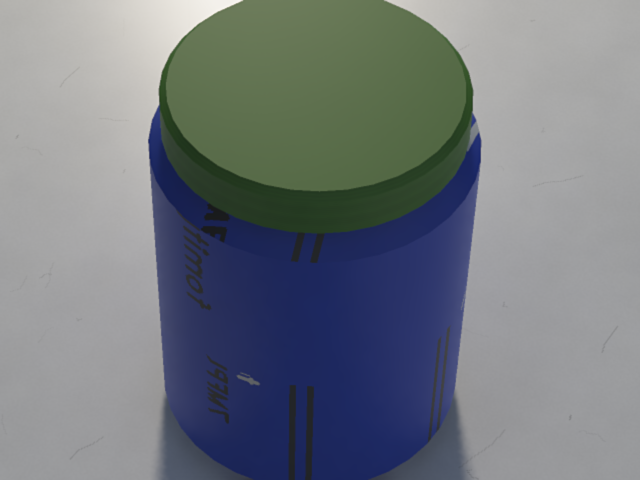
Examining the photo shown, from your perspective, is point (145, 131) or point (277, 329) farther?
point (145, 131)

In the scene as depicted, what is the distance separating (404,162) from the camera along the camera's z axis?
0.46 metres

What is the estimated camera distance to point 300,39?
0.49m

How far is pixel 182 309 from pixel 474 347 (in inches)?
4.54

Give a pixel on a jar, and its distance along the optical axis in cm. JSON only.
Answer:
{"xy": [313, 234], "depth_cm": 46.6}

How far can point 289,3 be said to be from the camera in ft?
1.65

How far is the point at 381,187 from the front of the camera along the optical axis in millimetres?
458

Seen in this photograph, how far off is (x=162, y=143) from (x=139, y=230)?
0.419 ft

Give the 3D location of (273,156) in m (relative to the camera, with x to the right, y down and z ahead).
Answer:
(-0.012, -0.021, 0.464)

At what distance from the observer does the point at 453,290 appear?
0.51 meters

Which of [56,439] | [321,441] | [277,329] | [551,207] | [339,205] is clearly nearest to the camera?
[339,205]

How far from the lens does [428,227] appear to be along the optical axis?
47.4 centimetres

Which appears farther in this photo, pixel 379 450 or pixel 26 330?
pixel 26 330

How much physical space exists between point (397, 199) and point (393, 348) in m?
0.05

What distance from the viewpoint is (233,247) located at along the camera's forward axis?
0.47 m

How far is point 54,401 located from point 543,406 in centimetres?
14.9

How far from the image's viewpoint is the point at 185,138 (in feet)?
1.53

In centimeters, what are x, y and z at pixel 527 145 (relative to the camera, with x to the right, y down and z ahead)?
(7.2, -3.3, 64.5)
